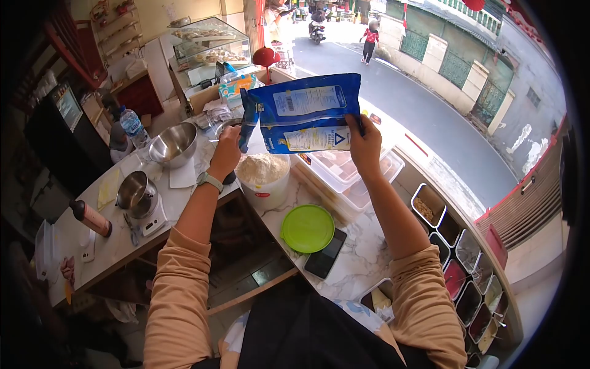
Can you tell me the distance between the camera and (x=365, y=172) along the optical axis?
1.053 feet

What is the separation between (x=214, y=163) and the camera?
0.396 metres

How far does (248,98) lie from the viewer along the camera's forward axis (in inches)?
15.96

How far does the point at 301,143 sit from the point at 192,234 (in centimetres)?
29.8

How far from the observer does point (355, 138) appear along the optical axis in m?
0.329

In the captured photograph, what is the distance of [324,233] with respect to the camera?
0.550 m

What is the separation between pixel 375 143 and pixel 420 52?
7.421 metres

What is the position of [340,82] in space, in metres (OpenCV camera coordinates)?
(0.091, -0.167, 0.286)

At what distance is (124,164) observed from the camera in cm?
71.2

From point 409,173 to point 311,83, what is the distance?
57.6 centimetres

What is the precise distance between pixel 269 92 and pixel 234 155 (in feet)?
0.518

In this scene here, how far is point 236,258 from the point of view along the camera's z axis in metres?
1.206

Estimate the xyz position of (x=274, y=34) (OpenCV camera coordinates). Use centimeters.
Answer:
(-15.1, -167.5, 170.9)

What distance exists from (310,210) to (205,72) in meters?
1.200

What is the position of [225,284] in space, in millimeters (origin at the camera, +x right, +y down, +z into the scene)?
(-443, 745, 1135)

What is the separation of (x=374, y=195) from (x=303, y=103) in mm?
220

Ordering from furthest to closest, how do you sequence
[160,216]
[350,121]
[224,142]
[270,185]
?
[160,216]
[270,185]
[224,142]
[350,121]

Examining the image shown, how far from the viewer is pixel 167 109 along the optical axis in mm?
2306

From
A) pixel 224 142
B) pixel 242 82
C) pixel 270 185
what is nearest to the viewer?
pixel 224 142

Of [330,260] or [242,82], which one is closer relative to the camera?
[330,260]

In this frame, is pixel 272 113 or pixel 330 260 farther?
pixel 330 260

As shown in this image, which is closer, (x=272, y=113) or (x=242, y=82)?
(x=272, y=113)

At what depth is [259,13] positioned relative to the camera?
184.8 cm
